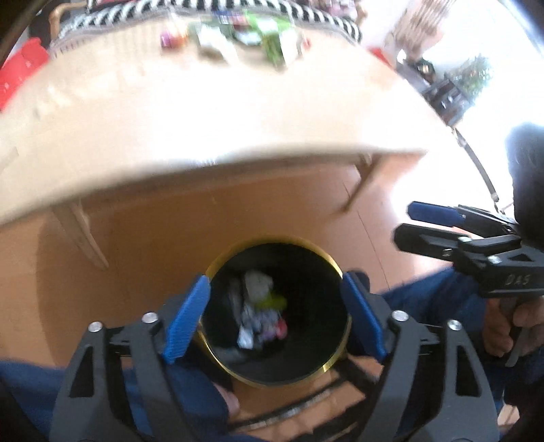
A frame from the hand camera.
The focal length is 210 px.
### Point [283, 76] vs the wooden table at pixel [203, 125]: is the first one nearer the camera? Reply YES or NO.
NO.

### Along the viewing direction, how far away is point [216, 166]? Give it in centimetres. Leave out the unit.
14.6

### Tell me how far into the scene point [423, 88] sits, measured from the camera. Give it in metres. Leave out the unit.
1.537

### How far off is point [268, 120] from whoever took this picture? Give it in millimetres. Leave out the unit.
171

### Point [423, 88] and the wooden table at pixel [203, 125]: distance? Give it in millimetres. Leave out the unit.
2647

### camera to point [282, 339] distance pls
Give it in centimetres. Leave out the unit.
45.5

